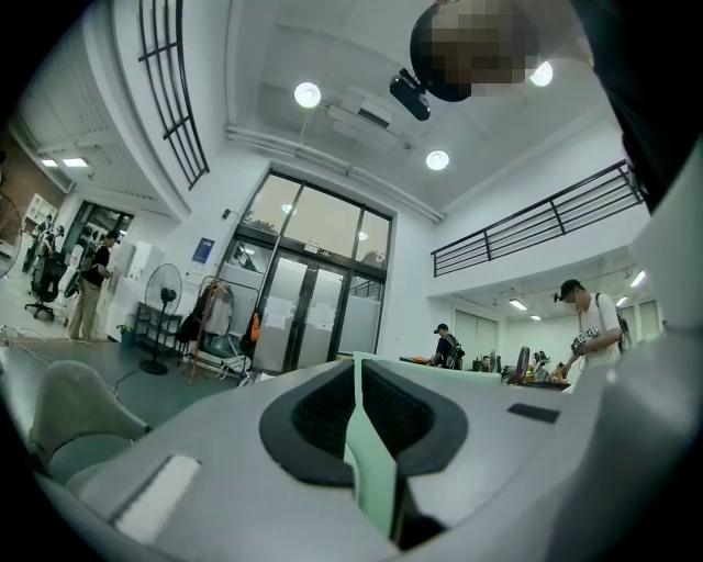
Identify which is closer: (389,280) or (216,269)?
(216,269)

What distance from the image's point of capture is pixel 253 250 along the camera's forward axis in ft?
9.28

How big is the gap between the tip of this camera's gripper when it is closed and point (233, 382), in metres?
2.73

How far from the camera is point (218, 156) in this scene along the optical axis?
252.7cm

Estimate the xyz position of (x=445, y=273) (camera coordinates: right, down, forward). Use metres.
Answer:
(2.117, -0.148, 3.552)

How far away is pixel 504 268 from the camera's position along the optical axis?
231.5 centimetres

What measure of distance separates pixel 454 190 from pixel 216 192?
5.56 m

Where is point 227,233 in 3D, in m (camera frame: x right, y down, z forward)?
(-2.212, -0.829, 2.456)

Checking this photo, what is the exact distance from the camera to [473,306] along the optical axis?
4522 mm

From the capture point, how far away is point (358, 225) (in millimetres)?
3861

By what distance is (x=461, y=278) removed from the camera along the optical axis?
3.11m

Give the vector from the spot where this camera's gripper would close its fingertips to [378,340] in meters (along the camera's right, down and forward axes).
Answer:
(0.503, 1.207, 3.196)

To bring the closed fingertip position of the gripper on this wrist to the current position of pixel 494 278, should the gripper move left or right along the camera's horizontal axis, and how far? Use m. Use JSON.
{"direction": "right", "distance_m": 2.519}

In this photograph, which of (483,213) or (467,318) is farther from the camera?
(467,318)

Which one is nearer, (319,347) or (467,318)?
(319,347)

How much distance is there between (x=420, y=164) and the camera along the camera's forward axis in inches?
137.13

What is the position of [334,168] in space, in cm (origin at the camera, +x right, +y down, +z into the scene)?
(-43.5, -252.9, 332.0)

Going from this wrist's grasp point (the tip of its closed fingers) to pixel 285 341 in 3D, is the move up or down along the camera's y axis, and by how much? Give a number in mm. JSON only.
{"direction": "down", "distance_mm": 1035}

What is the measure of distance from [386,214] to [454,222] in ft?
5.94

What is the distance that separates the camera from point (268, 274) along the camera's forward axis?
111.11 inches

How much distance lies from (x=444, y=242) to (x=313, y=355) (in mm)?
4014

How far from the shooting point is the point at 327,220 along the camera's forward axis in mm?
3590

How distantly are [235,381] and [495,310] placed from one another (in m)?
7.19

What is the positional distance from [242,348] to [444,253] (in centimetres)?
458.8

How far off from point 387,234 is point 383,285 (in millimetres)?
1397
